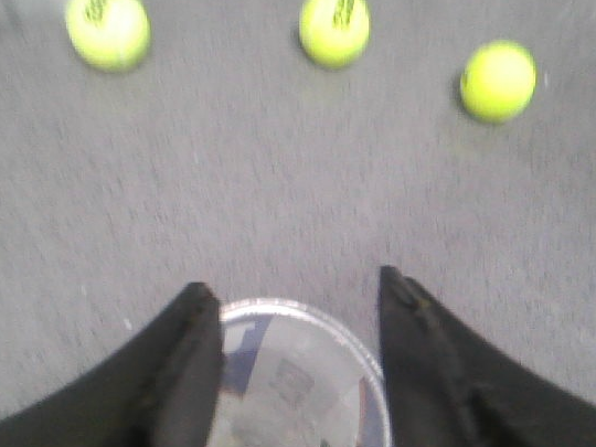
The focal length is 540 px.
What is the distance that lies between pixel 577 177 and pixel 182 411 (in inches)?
19.61

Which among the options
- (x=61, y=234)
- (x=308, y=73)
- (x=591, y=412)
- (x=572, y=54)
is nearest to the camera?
(x=591, y=412)

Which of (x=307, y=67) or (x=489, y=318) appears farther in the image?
(x=307, y=67)

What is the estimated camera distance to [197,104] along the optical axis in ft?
1.553

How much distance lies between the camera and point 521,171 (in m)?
0.493

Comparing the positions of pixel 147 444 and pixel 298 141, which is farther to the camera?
pixel 298 141

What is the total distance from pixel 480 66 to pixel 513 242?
0.163 metres

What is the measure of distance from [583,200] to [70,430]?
0.507m

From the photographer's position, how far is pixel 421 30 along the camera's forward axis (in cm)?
56.7

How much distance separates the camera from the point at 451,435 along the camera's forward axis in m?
0.083

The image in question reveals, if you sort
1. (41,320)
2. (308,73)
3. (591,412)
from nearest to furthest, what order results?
1. (591,412)
2. (41,320)
3. (308,73)

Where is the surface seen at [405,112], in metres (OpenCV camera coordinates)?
(0.102, -0.105, 0.507)

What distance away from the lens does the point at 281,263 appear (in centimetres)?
41.3

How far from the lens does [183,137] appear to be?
0.454 metres

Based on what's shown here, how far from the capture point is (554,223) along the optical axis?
469mm

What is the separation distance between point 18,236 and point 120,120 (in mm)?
124

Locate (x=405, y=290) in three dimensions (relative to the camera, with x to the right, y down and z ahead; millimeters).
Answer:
(22, 14, 112)

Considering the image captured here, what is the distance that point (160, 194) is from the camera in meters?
0.424

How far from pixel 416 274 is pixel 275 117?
0.184 m

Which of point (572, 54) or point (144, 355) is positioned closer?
point (144, 355)

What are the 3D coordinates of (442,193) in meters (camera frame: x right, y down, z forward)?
(0.124, -0.026, 0.467)

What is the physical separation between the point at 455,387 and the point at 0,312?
36.4 cm

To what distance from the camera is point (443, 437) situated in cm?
8.7
